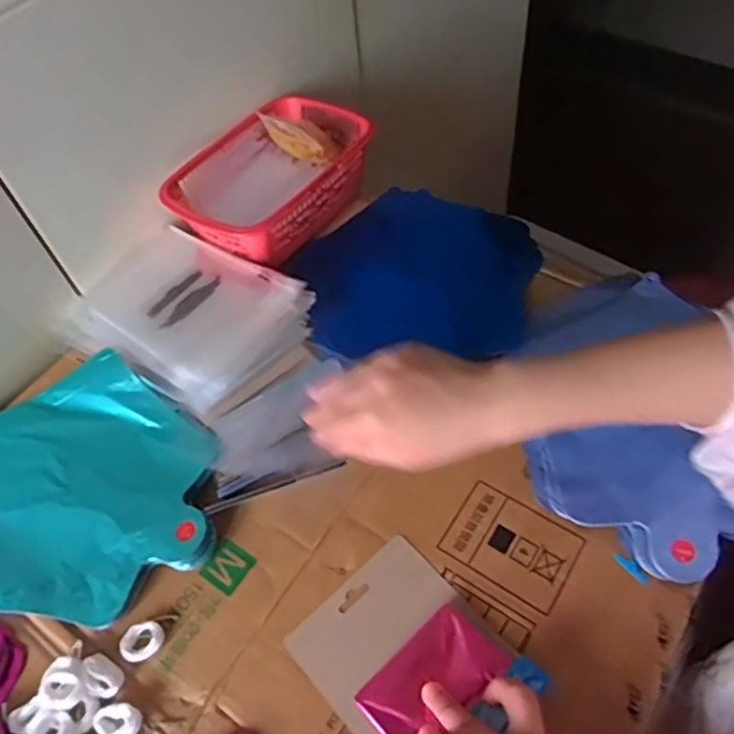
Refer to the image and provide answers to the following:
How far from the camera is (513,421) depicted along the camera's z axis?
1.294 ft

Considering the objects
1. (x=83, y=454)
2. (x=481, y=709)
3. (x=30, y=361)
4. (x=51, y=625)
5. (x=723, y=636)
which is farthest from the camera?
(x=723, y=636)

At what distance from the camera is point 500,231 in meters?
0.66

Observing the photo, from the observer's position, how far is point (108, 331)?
0.62 meters

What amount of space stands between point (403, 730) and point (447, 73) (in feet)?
4.13

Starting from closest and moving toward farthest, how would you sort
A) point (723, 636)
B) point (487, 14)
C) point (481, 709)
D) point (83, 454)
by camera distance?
point (481, 709), point (83, 454), point (723, 636), point (487, 14)

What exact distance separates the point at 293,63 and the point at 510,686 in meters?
0.68

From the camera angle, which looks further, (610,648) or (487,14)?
(487,14)

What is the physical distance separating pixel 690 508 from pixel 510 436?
0.19m

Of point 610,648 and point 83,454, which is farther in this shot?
point 83,454

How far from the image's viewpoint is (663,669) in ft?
1.44

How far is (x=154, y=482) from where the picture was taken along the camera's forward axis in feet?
1.73

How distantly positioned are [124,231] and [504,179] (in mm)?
1029

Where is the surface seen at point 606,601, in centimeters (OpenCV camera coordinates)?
(17.2, 16.9, 46.5)

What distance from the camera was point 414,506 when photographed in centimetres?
50.8

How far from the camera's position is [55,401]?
585mm

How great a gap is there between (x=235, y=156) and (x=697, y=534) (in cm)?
58.2

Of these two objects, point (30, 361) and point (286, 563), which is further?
point (30, 361)

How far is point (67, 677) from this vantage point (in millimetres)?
444

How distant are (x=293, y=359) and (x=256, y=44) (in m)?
0.38

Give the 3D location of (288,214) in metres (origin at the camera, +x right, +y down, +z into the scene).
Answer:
(-0.076, -0.148, 0.628)

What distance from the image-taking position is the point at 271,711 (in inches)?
17.16

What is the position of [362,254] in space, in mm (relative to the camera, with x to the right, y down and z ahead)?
(-5, -124, 709)
